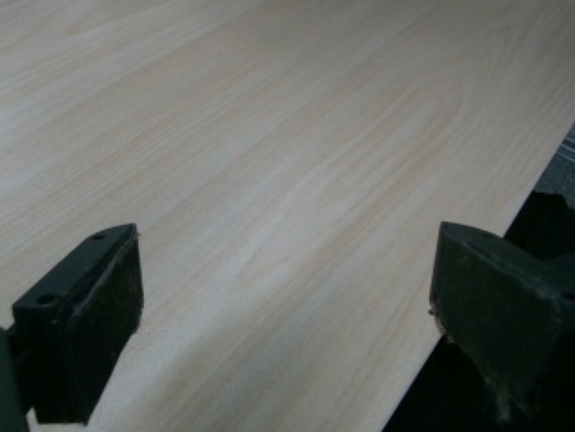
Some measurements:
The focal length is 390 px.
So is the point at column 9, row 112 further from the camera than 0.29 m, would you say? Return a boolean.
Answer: False
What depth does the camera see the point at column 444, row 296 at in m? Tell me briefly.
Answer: Around 0.093 m.
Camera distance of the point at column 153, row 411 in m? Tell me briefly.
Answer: About 0.117 m from the camera.
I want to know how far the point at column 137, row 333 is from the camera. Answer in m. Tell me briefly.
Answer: It's 0.129 m away.
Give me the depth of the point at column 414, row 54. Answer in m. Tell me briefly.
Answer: That's 0.252 m.
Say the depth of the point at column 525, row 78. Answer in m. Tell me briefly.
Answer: Maybe 0.253 m.
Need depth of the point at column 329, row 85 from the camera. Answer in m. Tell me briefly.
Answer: Roughly 0.221 m.
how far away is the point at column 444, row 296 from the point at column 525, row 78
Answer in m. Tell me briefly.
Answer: Somewhere around 0.221 m.
